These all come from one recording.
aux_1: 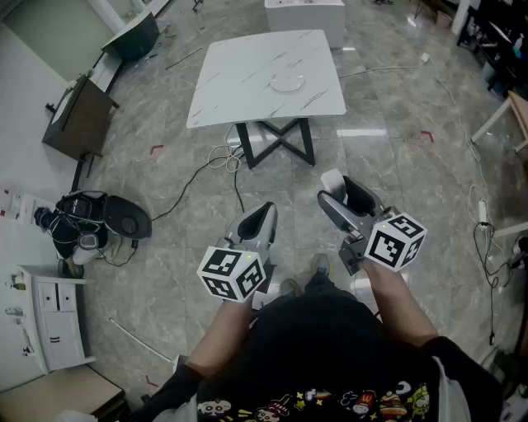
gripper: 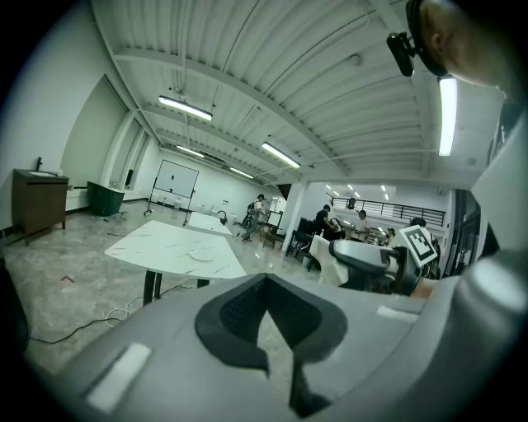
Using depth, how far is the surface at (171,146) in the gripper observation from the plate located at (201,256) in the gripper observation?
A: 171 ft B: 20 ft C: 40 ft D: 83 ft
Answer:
B: 20 ft
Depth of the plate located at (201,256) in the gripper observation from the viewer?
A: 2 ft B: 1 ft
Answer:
A: 2 ft
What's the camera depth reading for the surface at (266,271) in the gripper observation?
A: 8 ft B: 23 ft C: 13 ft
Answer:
A: 8 ft
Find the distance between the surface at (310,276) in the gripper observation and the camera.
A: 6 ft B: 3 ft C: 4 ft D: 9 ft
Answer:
D: 9 ft
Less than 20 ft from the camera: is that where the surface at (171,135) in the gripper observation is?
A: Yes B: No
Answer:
A: Yes
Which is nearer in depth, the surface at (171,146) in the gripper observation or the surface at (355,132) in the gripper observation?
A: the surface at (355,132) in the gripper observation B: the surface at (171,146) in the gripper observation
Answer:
A: the surface at (355,132) in the gripper observation
